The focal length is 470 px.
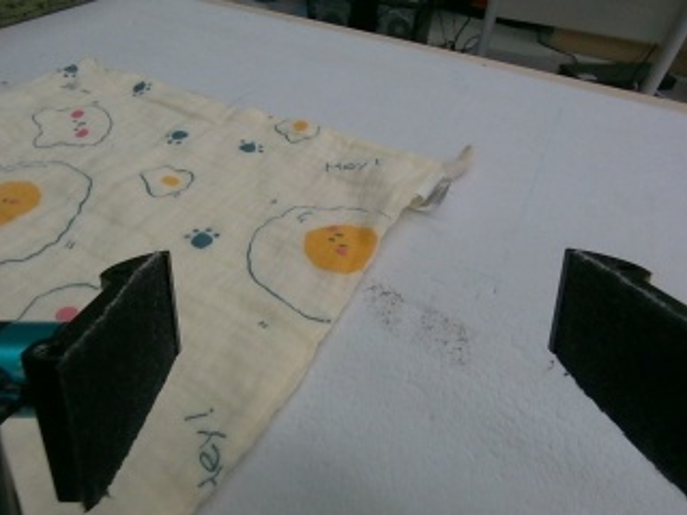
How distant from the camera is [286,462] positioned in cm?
14.8

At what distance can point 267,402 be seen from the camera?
163 millimetres

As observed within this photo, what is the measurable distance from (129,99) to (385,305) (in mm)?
247

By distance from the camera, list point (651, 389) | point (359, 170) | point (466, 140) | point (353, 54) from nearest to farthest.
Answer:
1. point (651, 389)
2. point (359, 170)
3. point (466, 140)
4. point (353, 54)

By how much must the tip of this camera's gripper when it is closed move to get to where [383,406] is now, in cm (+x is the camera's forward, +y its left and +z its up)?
(5.3, -1.2, -4.6)

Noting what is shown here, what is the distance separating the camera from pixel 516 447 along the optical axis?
0.521 feet

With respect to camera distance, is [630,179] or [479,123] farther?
[479,123]

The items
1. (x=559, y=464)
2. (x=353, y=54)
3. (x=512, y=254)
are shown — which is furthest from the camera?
(x=353, y=54)

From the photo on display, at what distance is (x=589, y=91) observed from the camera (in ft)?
1.24

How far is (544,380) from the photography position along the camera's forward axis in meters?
0.18

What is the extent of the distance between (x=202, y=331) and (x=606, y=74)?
7.524 ft

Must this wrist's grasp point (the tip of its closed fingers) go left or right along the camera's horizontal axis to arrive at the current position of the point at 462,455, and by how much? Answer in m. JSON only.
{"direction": "right", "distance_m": 0.037}

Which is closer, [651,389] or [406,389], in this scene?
[651,389]

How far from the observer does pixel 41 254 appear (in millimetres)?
206

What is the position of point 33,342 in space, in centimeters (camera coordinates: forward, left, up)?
(7.1, 4.9, -1.3)

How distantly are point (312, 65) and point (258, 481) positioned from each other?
33.1 centimetres

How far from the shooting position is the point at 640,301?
0.251ft

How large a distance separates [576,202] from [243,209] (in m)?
0.18

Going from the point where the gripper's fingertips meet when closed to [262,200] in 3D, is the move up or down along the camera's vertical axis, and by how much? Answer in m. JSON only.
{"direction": "up", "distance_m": 0.037}

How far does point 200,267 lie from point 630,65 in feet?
7.84

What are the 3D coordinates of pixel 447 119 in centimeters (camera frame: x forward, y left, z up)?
(32.8, -7.1, 9.6)

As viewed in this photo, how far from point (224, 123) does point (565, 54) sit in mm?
2396

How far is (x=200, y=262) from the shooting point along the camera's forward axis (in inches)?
8.27

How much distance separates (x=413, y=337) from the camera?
0.620 ft

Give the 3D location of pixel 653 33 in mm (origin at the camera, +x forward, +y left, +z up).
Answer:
(1591, -1019, 740)

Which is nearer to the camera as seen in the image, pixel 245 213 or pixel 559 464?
pixel 559 464

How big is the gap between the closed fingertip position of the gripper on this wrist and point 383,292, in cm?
9.4
